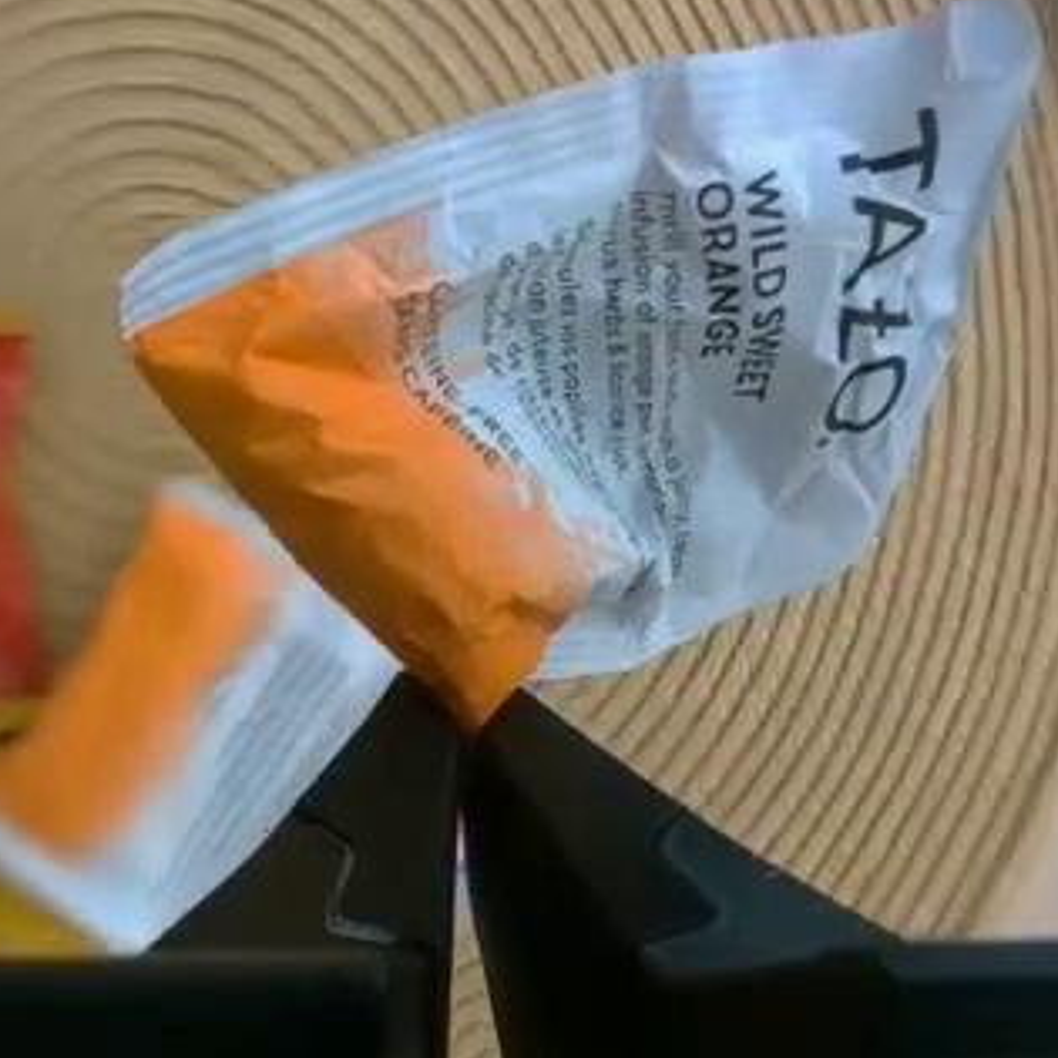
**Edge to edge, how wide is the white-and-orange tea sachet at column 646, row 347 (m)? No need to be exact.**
Best guess: 0.05 meters.

